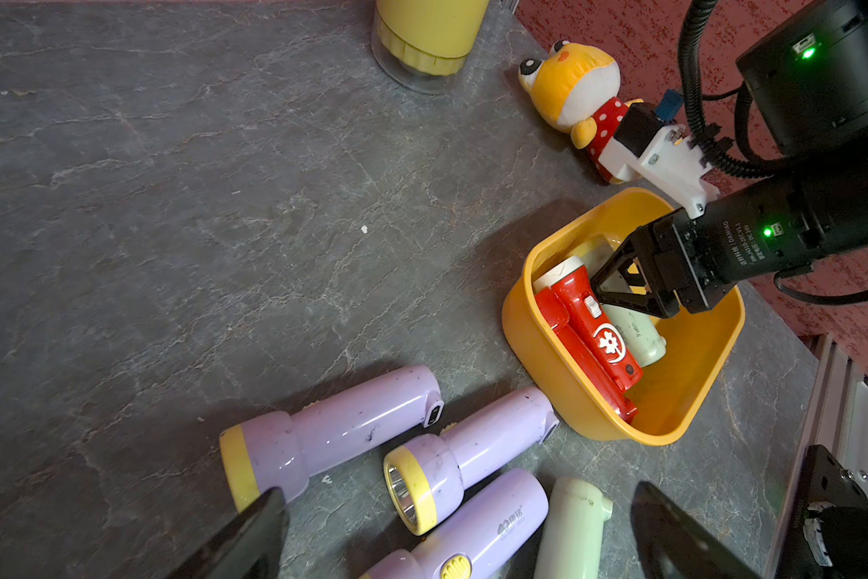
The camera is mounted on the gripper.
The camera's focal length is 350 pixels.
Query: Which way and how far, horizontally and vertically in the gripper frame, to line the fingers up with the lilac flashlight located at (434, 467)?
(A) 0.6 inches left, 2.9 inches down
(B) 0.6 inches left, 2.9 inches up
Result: A
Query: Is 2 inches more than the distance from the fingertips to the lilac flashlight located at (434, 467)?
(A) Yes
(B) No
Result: B
